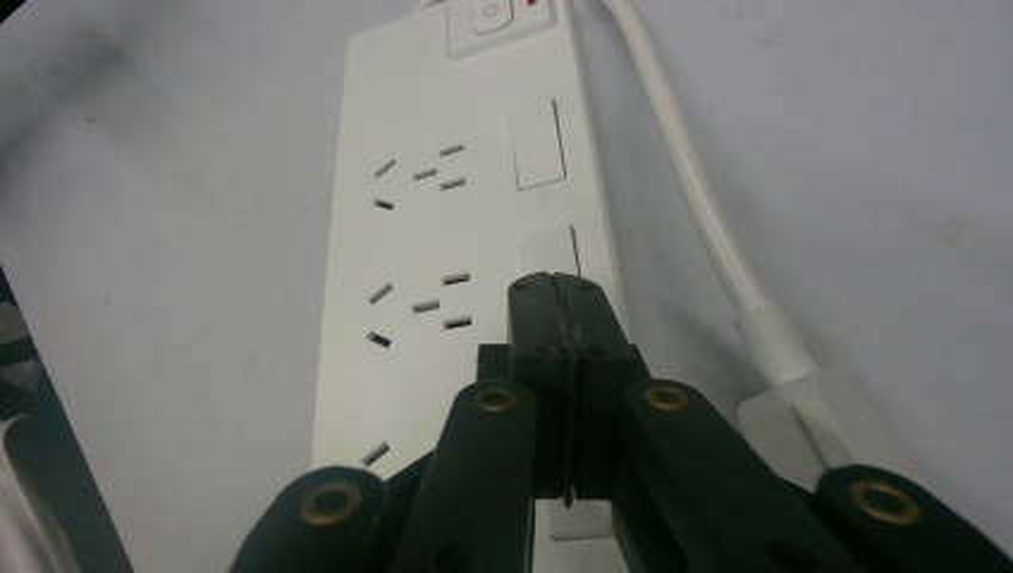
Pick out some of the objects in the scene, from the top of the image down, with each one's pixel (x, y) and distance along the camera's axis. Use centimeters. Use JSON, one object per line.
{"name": "white power strip", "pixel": [467, 163], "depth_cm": 15.4}
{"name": "white power plug", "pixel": [813, 423], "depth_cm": 9.1}

